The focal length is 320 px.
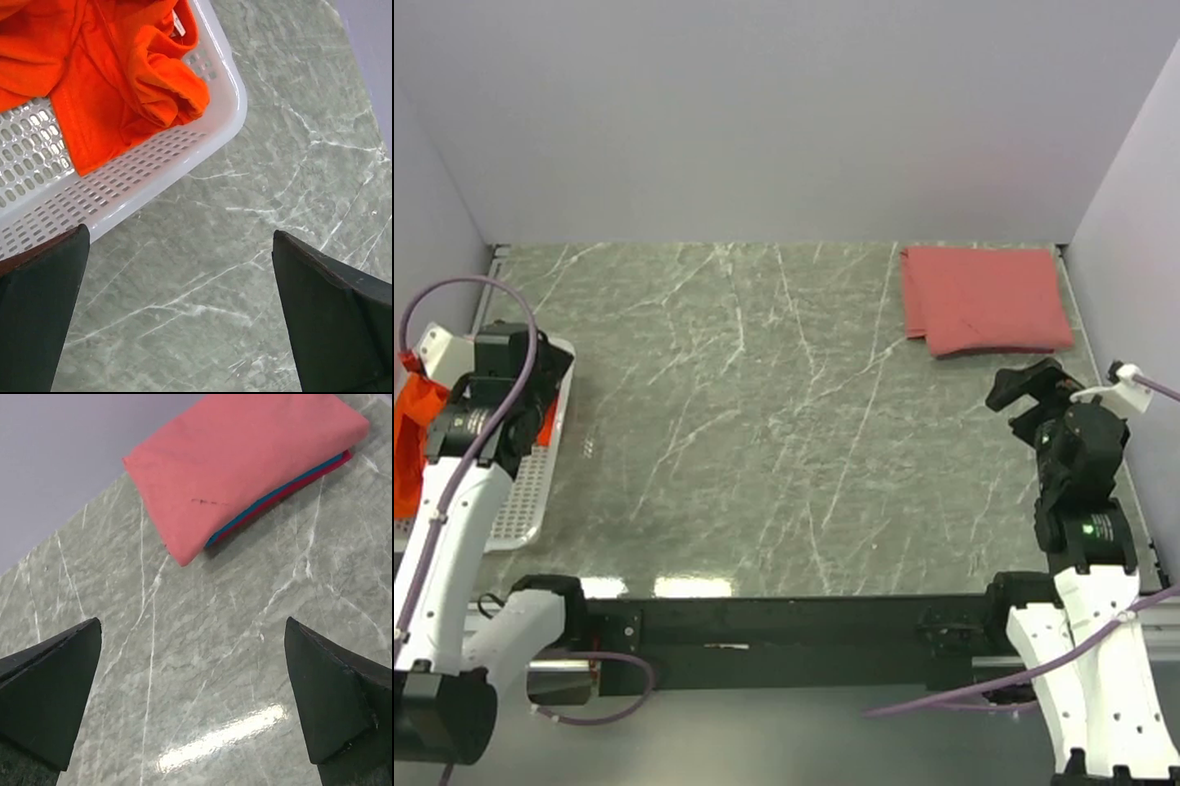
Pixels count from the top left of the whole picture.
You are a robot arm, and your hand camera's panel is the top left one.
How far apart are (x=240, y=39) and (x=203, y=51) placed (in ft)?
0.519

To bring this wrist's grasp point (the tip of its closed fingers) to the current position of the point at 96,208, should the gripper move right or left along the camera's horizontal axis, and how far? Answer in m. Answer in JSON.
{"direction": "left", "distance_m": 0.069}

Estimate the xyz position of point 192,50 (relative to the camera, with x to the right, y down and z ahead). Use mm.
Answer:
(-3, -130, 286)

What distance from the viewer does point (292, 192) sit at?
0.465m

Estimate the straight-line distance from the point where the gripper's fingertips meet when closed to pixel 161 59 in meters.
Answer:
0.172

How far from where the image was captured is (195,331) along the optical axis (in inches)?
15.61

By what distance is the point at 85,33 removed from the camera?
0.298m

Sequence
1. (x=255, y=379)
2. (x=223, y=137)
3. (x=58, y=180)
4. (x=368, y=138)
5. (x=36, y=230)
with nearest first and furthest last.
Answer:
(x=36, y=230) → (x=223, y=137) → (x=58, y=180) → (x=255, y=379) → (x=368, y=138)

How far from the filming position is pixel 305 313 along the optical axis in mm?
106

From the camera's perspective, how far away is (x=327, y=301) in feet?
0.288

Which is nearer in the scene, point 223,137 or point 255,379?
point 223,137

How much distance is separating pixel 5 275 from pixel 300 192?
43.9cm

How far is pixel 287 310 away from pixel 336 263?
34 mm

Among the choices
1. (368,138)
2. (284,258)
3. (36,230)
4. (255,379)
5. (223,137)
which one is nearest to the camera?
(284,258)

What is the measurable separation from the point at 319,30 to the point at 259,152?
0.218m

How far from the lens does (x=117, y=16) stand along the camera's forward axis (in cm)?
30.0

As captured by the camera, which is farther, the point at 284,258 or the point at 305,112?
the point at 305,112

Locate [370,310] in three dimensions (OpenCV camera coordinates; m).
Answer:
(0.037, 0.024, 0.067)

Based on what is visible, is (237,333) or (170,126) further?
(237,333)

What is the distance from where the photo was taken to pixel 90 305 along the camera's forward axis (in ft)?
1.092

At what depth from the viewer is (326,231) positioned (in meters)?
0.504

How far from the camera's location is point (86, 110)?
308 mm

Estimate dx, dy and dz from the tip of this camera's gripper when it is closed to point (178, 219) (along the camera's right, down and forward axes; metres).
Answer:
(-0.013, 0.010, 0.229)

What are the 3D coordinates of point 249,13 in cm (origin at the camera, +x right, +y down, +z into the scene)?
(7.0, -23.7, 41.4)

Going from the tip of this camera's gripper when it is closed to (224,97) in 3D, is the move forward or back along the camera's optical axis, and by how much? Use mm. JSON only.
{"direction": "forward", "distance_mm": 138}

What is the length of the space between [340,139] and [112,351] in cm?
44.6

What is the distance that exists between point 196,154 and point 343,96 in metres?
0.360
